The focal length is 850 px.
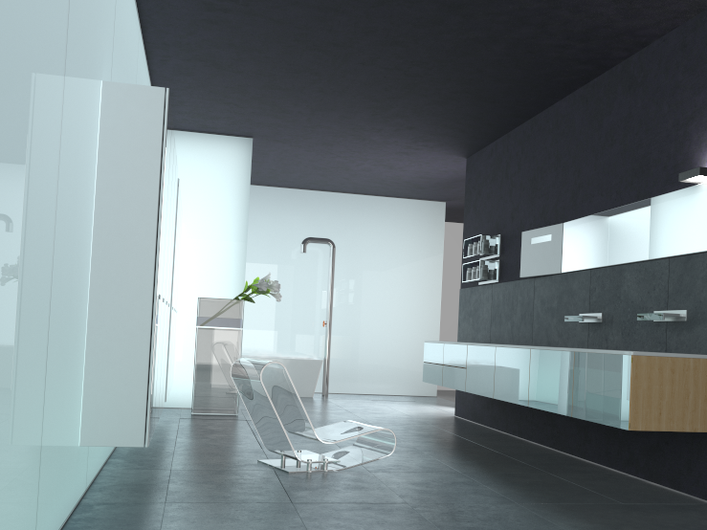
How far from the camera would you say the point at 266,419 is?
679cm

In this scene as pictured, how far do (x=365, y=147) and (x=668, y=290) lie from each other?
6.22 meters

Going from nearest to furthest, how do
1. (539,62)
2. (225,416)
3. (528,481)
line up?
1. (528,481)
2. (539,62)
3. (225,416)

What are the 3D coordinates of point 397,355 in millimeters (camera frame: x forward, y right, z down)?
(16058, 839, 1722)

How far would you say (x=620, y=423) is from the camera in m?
5.94

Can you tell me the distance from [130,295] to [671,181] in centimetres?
440

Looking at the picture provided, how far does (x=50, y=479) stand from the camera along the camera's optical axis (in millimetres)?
4118

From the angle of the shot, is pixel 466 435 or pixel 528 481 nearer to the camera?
pixel 528 481

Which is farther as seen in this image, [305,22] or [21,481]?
[305,22]

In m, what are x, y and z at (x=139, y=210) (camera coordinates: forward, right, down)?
(5.30, -1.31, -0.33)

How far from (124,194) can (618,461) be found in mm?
4830

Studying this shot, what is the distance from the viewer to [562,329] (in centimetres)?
875

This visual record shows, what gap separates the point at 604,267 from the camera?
7.96 meters

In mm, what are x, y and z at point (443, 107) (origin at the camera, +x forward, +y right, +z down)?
(9882, 1045, -1818)

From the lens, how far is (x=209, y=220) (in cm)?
1180

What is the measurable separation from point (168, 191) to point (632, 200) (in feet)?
13.3

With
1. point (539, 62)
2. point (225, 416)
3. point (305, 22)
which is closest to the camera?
point (305, 22)

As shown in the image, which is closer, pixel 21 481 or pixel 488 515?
pixel 21 481

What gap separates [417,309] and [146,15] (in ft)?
31.5

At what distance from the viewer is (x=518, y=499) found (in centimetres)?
585

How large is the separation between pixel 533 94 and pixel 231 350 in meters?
4.90

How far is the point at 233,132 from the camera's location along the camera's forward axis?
11.8 meters

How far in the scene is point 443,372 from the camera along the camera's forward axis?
10.4m
